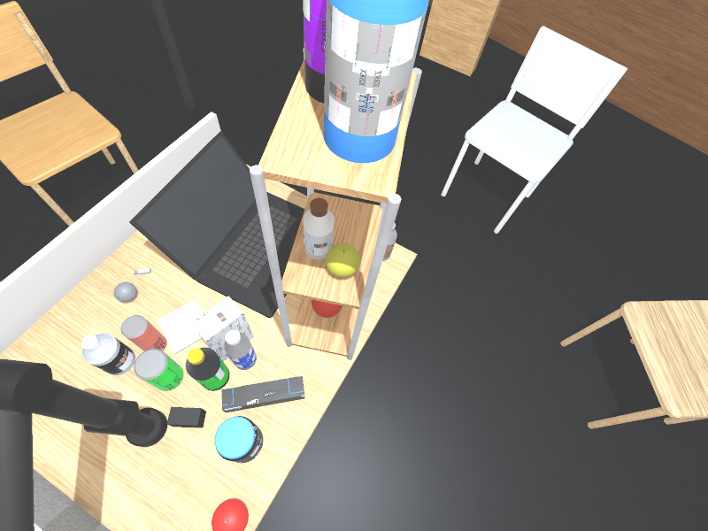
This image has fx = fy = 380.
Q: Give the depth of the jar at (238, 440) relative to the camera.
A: 739 mm
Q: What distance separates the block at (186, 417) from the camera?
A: 822 mm
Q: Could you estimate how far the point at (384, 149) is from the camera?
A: 436 mm
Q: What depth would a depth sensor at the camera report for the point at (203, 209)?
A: 1021 mm
